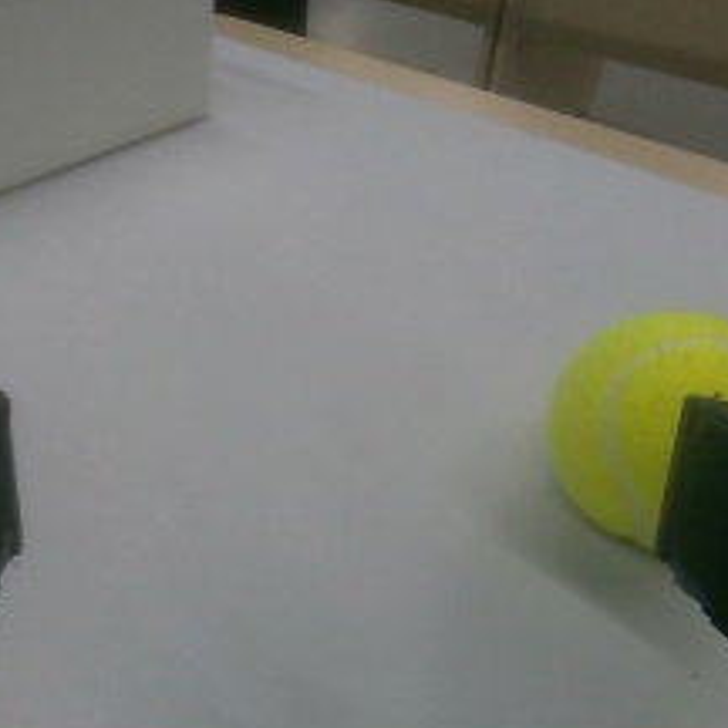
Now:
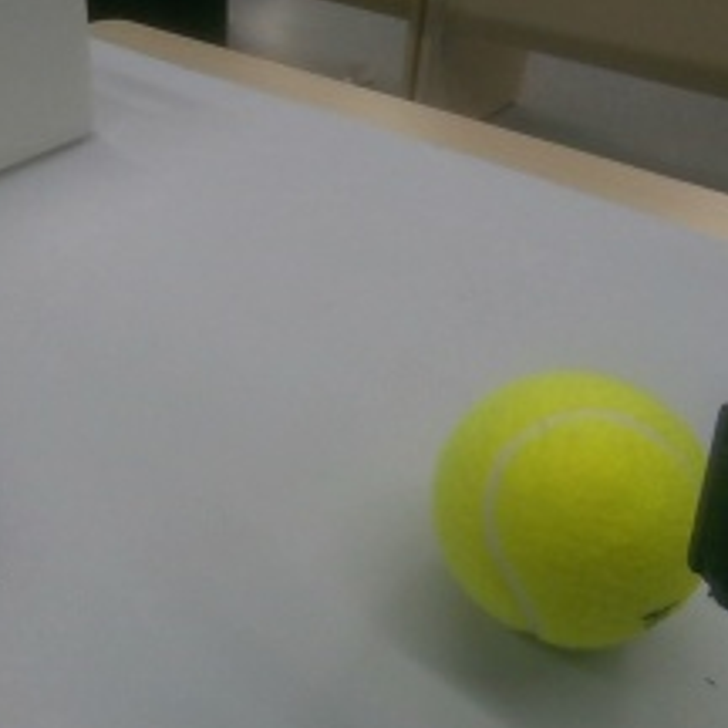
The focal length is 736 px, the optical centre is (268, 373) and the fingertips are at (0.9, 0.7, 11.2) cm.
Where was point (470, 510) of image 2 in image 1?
[588, 422]
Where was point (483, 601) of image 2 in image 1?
[592, 509]
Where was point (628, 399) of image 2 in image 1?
out of view
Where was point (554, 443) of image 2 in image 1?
[670, 363]
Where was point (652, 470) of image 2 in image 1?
out of view
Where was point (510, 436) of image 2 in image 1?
[629, 358]
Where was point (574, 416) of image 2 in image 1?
[688, 342]
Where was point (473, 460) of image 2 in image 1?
[593, 380]
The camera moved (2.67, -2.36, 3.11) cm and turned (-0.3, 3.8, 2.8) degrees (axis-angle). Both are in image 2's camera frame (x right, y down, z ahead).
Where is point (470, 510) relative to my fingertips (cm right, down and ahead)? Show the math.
Same point in image 1: (588, 422)
Lens distortion: small
Without the rotation = (588, 422) rotated by (0.3, -3.8, -2.8) degrees = (533, 403)
Shift in y = 403 - 510 = -107 px
Pixels from centre = 403 - 373 = 30 px
Depth = (focal length * move down - pixels from centre * move ahead) / shift = (736 * (-2.36) - 30 * 3.11) / (-107) = (-1736.96 - 93.3) / (-107) = -1830.26 / (-107) = 17.1 cm
Right of the camera = (x - centre x) * depth / focal length = (470 - 268) * 17.1 / 736 = 4.7 cm
Down from the camera = (y - centre y) * depth / focal length = (510 - 373) * 17.1 / 736 = 3.2 cm
Offset = (right, down, depth) - fingertips = (4.7, 3.2, 17.1) - (0.9, 0.7, 11.2) = (3.8, 2.5, 5.9) cm
Between the fingers? no
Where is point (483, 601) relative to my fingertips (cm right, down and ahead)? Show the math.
Same point in image 1: (592, 509)
Lens distortion: small
Without the rotation = (592, 509) rotated by (0.3, -3.8, -2.8) degrees = (541, 487)
Shift in y = 487 - 601 = -114 px
Pixels from centre = 487 - 373 = 114 px
Depth = (focal length * move down - pixels from centre * move ahead) / shift = (736 * (-2.36) - 114 * 3.11) / (-114) = (-1736.96 - 354.54) / (-114) = -2091.5 / (-114) = 18.3 cm
Right of the camera = (x - centre x) * depth / focal length = (483 - 268) * 18.3 / 736 = 5.3 cm
Down from the camera = (y - centre y) * depth / focal length = (601 - 373) * 18.3 / 736 = 5.7 cm
Offset = (right, down, depth) - fingertips = (5.3, 5.7, 18.3) - (0.9, 0.7, 11.2) = (4.4, 5.0, 7.1) cm
Between the fingers? no
